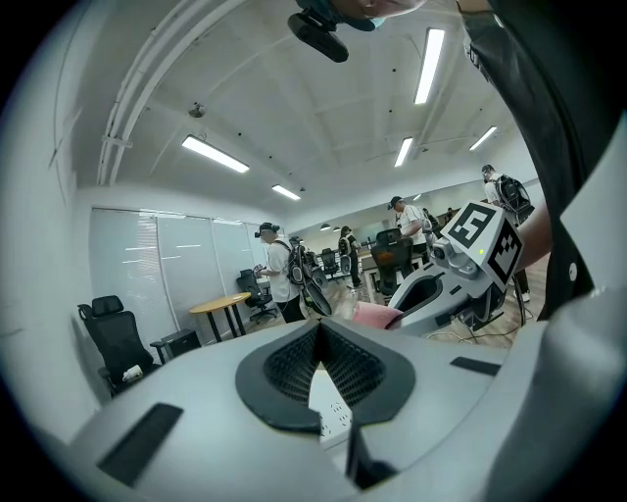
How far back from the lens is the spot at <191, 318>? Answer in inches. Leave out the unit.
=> 75.2
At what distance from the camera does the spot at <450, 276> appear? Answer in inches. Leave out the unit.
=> 5.9
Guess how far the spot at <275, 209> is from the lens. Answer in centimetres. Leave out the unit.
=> 536.1
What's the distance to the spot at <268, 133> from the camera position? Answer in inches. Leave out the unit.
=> 105.3
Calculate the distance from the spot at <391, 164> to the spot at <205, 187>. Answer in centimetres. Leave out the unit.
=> 572.6
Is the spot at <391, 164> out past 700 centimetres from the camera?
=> No
